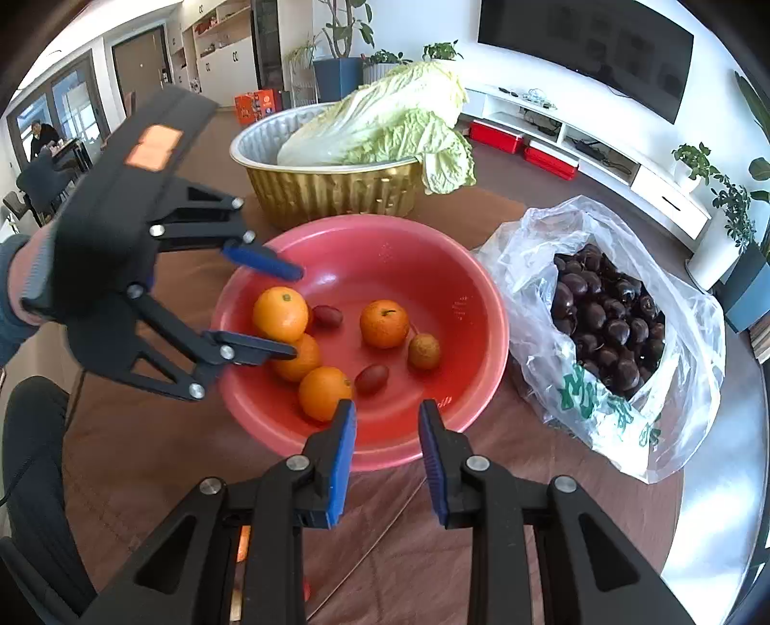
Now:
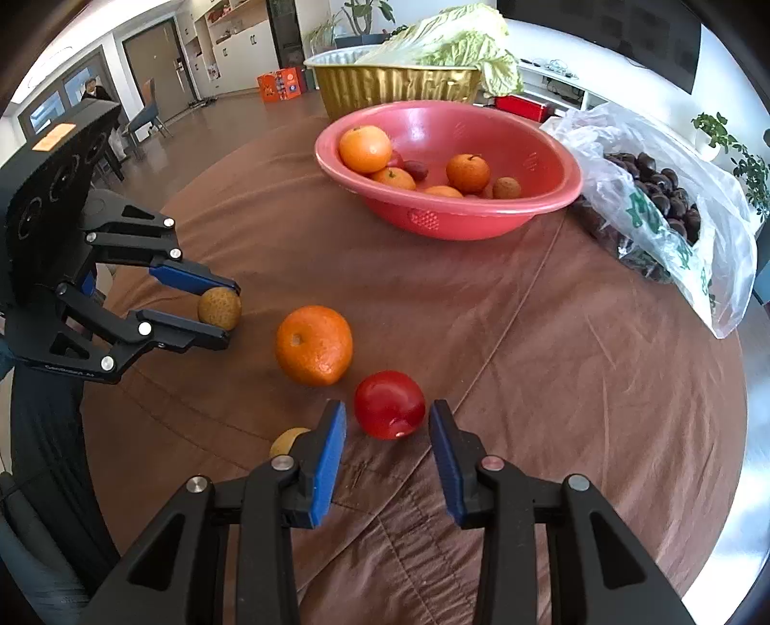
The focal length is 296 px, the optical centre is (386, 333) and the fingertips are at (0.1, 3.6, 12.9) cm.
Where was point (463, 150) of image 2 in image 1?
[387, 281]
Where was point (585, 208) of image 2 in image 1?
[515, 366]
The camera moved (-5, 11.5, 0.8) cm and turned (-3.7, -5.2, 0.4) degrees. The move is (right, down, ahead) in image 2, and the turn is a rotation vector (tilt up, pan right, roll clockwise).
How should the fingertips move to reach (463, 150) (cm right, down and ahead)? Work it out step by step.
Match in image 1: (387, 281)
Lens distortion: too large to triangulate
Depth ≈ 23.9 cm
Right of the camera ≈ 7.5 cm
Down from the camera ≈ -17.8 cm
From the fingertips = (right, down, depth) - fingertips = (7.5, -17.8, 23.9) - (0.1, 3.6, 12.9) = (7.4, -21.4, 11.0) cm
Between the fingers? no
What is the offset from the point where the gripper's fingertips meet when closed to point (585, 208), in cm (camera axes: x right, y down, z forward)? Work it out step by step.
Match in image 1: (515, 366)
Lens distortion: too large to triangulate
Depth ≈ 18.9 cm
Right of the camera ≈ 16.7 cm
Down from the camera ≈ -10.5 cm
From the fingertips = (right, down, depth) - fingertips = (16.7, -10.5, 18.9) - (0.1, 3.6, 12.9) = (16.6, -14.1, 6.0) cm
Between the fingers? no
